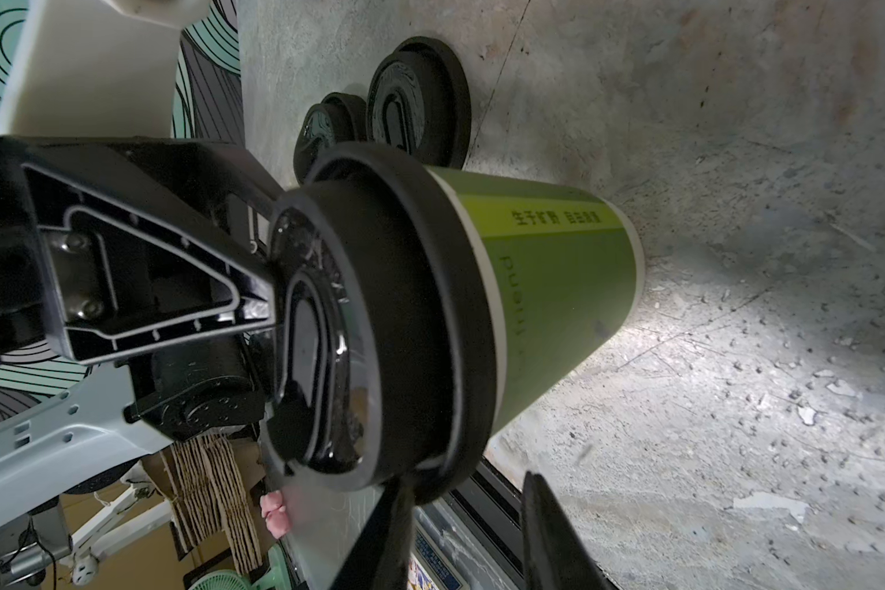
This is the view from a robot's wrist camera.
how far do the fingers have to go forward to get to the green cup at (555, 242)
about 1.5in
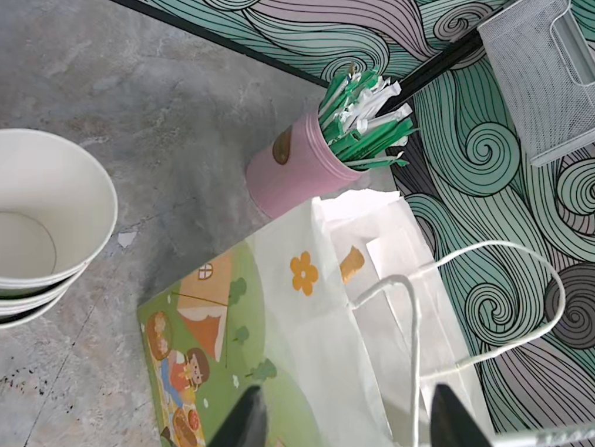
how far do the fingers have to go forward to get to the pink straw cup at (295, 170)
about 15.7in
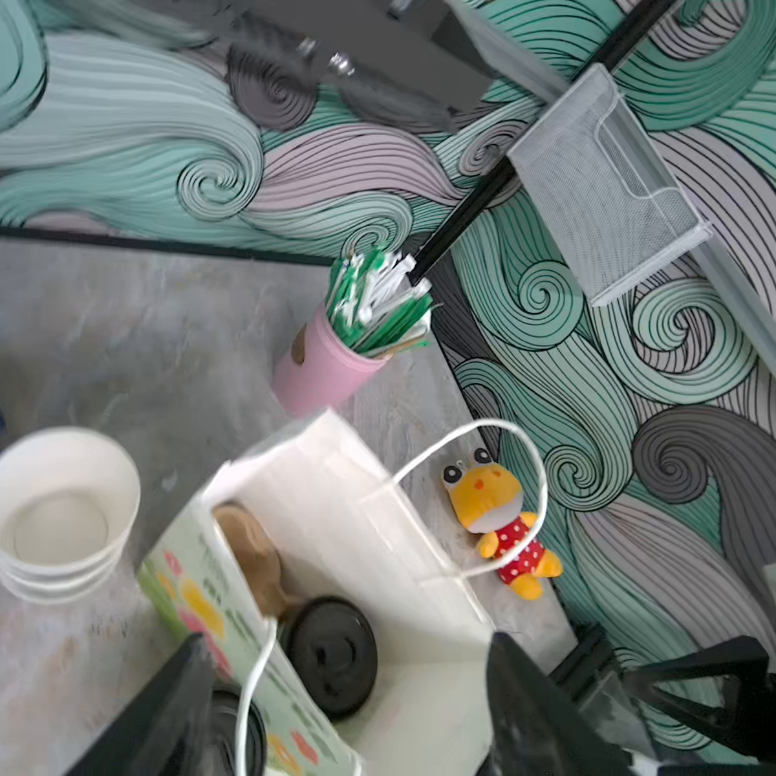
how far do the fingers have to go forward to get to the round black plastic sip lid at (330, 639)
about 6.6in
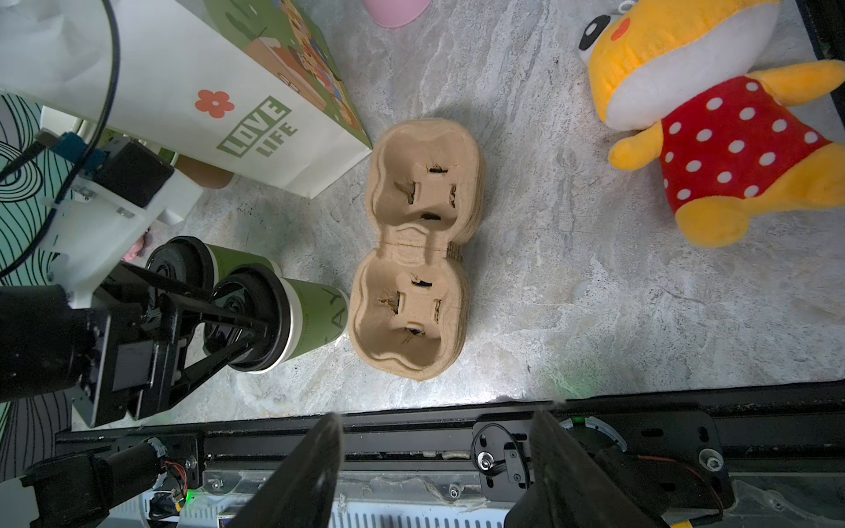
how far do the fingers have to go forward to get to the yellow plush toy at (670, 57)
about 7.2in
